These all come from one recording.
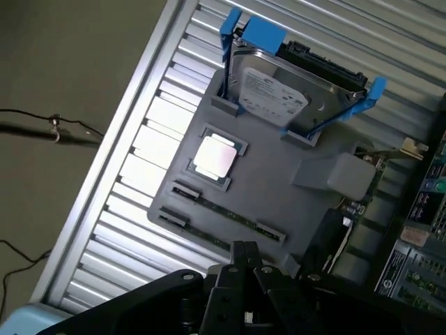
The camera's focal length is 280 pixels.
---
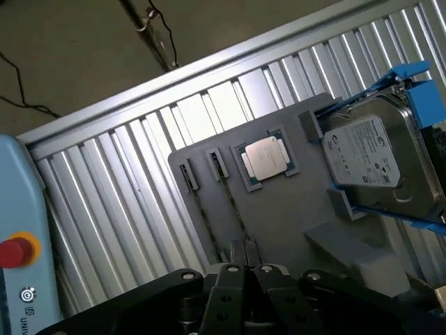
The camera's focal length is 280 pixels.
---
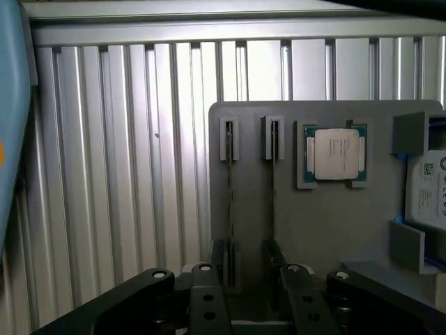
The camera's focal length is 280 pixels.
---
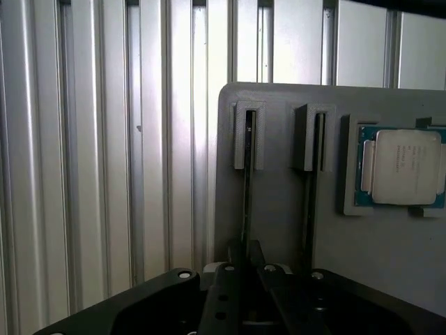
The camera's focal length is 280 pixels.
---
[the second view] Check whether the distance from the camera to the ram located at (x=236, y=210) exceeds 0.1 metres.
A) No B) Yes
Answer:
B
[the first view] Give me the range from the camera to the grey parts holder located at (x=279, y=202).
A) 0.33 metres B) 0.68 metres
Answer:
A
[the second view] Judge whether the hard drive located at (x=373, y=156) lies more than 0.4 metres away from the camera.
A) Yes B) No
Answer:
B
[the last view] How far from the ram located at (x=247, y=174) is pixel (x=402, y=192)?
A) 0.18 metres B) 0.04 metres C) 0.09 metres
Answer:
C
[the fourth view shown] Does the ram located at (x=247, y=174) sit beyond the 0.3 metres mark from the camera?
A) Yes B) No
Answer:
B
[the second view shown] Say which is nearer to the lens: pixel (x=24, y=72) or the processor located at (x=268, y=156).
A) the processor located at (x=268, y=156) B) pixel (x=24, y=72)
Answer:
A
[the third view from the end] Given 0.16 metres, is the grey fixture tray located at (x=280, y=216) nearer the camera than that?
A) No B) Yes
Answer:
A
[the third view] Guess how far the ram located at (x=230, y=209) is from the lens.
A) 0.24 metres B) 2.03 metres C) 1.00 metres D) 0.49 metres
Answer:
A
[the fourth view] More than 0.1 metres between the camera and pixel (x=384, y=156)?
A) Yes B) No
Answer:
A
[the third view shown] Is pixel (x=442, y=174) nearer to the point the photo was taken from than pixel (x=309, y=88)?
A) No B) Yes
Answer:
B
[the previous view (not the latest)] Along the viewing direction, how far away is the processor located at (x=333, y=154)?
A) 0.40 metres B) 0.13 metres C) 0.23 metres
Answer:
C
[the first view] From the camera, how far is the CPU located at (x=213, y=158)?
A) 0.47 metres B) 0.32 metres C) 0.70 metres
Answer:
B
